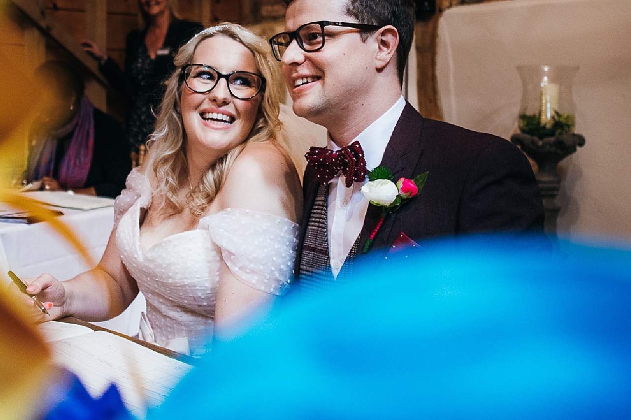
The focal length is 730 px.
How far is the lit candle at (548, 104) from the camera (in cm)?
400.4
